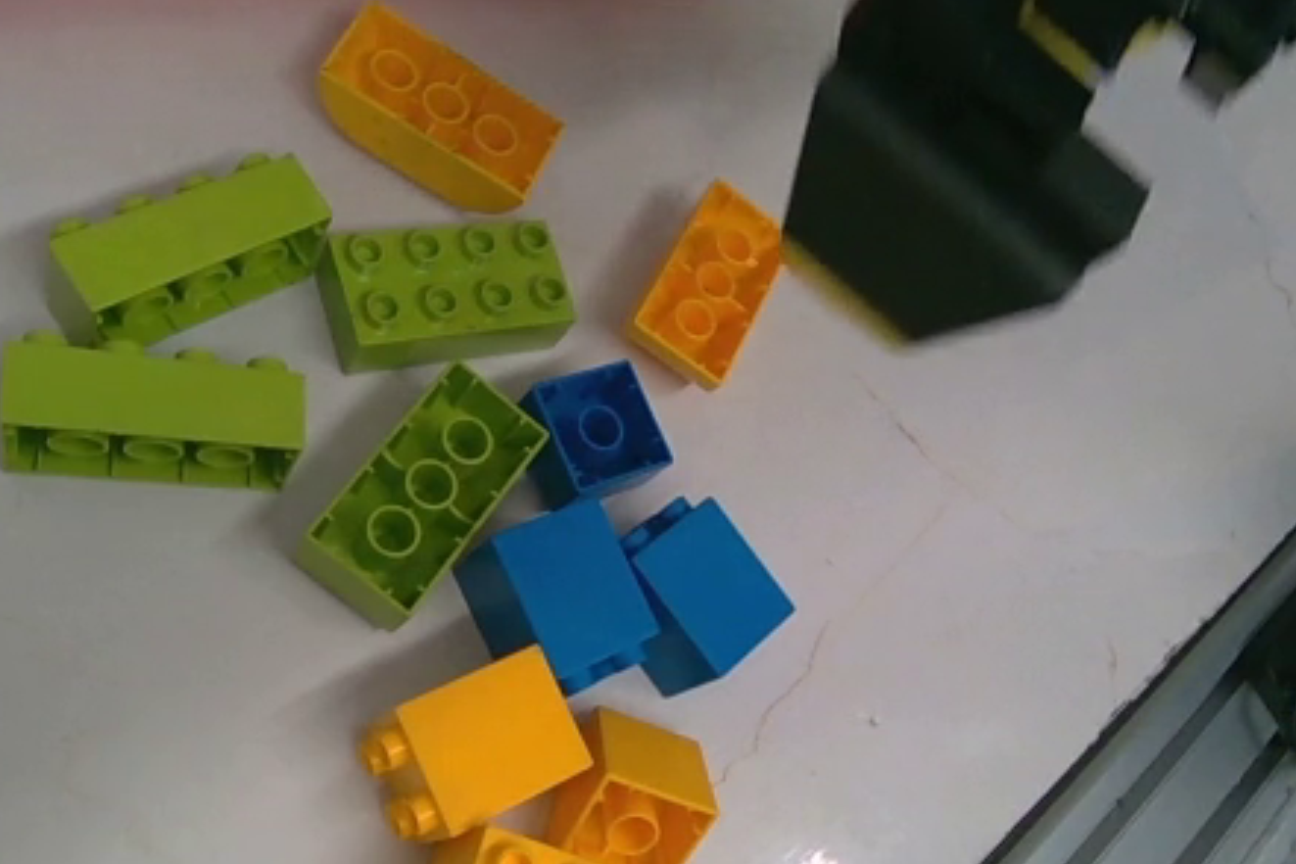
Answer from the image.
Query: Moving leftward in the image from the green brick located at (116, 412), is the gripper heading away from or toward the long green lego located at (409, 515)?
Result: away from
Query: Cutting away the image from the bottom up, is the green brick located at (116, 412) gone before the small blue brick located at (551, 583)?
Result: no
Query: In top-left-origin pixel coordinates, would checking whether the y of the green brick located at (116, 412) exceeds the y of the small blue brick located at (551, 583) return true?
Result: no
Query: If I drag the green brick located at (116, 412) straight away from the small blue brick located at (551, 583), which way does it move in the image, right or left?
Result: left
Query: If the photo were mistakenly rotated 180 degrees and then flipped top-to-bottom, which side of centre would the long green lego located at (409, 515) be on, left or right?
Result: right
